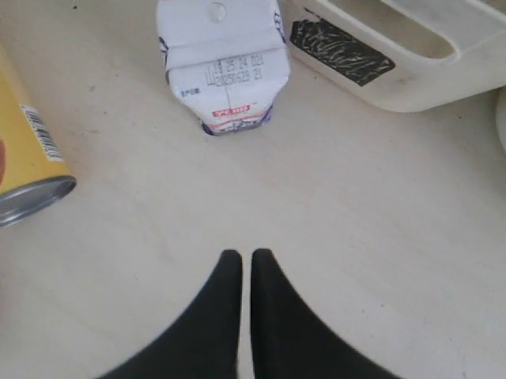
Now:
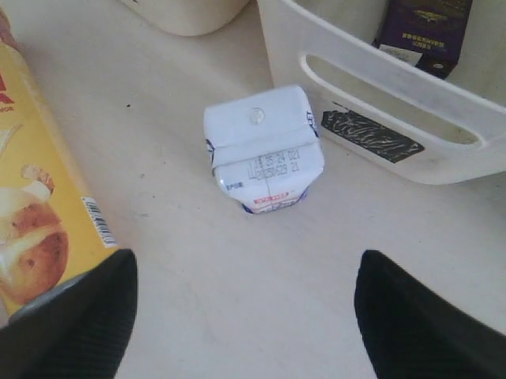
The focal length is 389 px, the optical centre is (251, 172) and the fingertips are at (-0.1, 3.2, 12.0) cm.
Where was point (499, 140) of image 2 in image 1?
[475, 50]
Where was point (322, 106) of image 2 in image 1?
[292, 14]
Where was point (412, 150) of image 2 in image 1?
[381, 68]
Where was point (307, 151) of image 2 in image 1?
[273, 58]
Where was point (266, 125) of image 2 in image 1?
[228, 24]
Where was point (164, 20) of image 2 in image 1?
out of view
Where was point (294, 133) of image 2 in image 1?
[259, 36]
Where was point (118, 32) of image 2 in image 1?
out of view
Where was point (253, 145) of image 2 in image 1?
[212, 46]
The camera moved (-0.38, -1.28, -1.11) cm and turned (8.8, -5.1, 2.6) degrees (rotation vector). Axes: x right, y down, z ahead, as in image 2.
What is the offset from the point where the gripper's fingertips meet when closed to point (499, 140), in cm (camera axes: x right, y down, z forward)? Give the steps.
In image 1: (475, 50)
Lens distortion: small
Corrected for the turn = (475, 50) rotated by (-8.8, 5.1, -2.6) degrees = (509, 97)
Shift in y = 97 - 140 = -43 px
Pixels from centre = 97 - 172 = -75 px
Depth = (focal length * move down - pixels from centre * move ahead) / shift = (389 * (-1.28) - (-75) * (-1.11)) / (-43) = (-497.92 - 83.25) / (-43) = -581.17 / (-43) = 13.5 cm
Right of the camera = (x - centre x) * depth / focal length = (499 - 251) * 13.5 / 389 = 8.6 cm
Down from the camera = (y - centre y) * depth / focal length = (140 - 172) * 13.5 / 389 = -1.1 cm
From the fingertips = (right, down, depth) - fingertips = (8.6, -1.1, 13.5) - (-0.1, 3.2, 12.0) = (8.7, -4.3, 1.5) cm
Would closing now pinch that exact spot? no
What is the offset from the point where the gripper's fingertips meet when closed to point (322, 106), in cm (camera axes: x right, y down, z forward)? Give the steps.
In image 1: (292, 14)
Lens distortion: small
Corrected for the turn = (292, 14) rotated by (-8.8, 5.1, -2.6) degrees = (319, 76)
Shift in y = 76 - 106 = -30 px
Pixels from centre = 76 - 172 = -96 px
Depth = (focal length * move down - pixels from centre * move ahead) / shift = (389 * (-1.28) - (-96) * (-1.11)) / (-30) = (-497.92 - 106.56) / (-30) = -604.48 / (-30) = 20.1 cm
Right of the camera = (x - centre x) * depth / focal length = (322 - 251) * 20.1 / 389 = 3.7 cm
Down from the camera = (y - centre y) * depth / focal length = (106 - 172) * 20.1 / 389 = -3.4 cm
From the fingertips = (right, down, depth) - fingertips = (3.7, -3.4, 20.1) - (-0.1, 3.2, 12.0) = (3.8, -6.6, 8.1) cm
Would closing now pinch that exact spot? no
